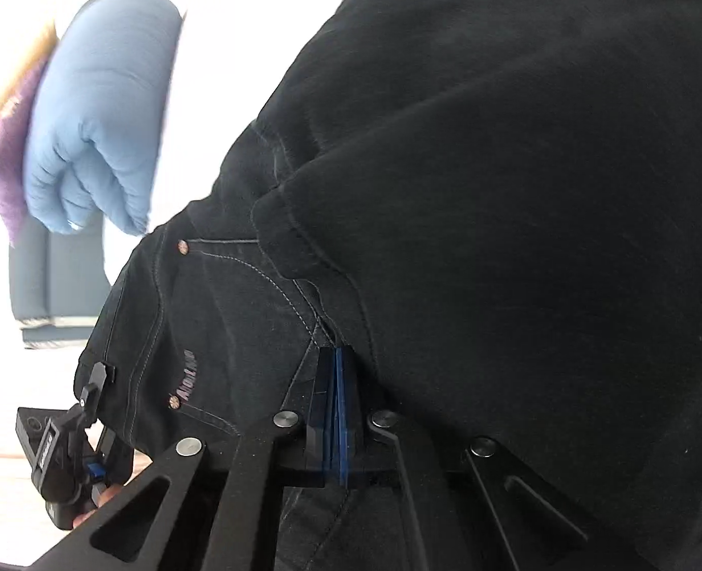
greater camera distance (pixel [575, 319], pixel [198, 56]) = pixel [198, 56]
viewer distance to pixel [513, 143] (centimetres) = 8.5
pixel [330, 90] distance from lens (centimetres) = 12.3
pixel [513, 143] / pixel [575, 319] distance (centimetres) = 6.0
